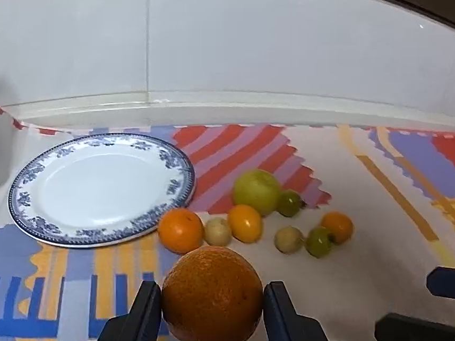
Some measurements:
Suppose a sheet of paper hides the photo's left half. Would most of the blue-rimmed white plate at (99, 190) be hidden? yes
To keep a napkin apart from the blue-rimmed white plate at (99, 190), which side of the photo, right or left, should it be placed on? right
